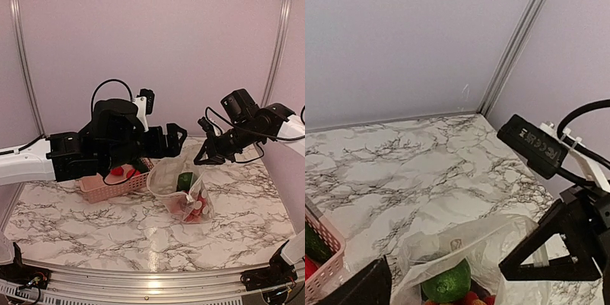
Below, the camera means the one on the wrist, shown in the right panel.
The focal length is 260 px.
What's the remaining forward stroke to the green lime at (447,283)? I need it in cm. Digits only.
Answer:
11.1
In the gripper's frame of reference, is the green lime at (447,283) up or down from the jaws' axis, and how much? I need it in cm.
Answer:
17.2 down
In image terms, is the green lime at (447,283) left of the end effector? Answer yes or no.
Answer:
yes
